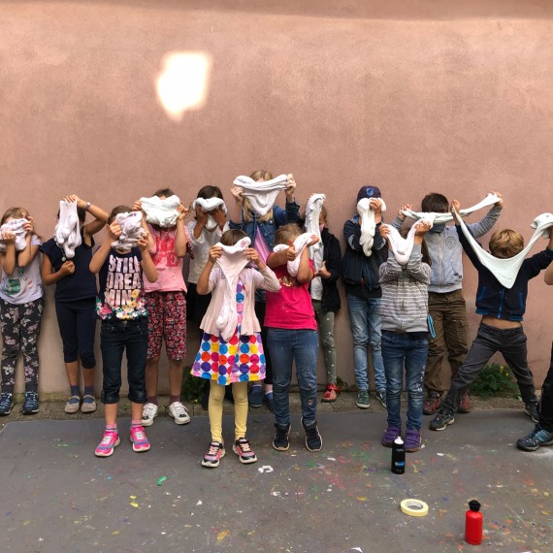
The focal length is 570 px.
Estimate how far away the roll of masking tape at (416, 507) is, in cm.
351.8
